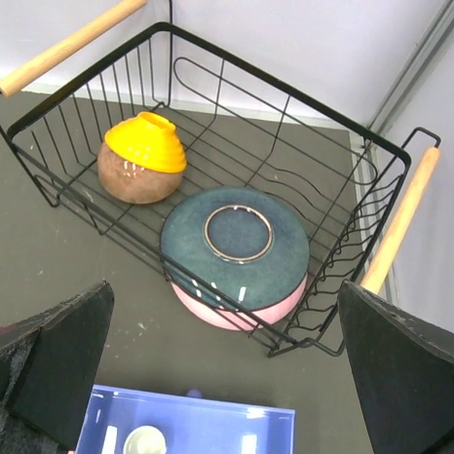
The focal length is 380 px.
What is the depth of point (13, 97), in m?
0.657
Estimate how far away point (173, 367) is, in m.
0.496
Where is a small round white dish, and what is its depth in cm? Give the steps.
Pixel: (144, 443)
Edge pixels: (124, 446), (166, 446)
Size in pixels = 166 − 124 = 42 px
True size ≈ 4.6 cm
Distance from the camera = focal length × true size / size in pixels = 380 × 4.6 / 42 = 41.6 cm
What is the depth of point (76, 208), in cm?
57.9
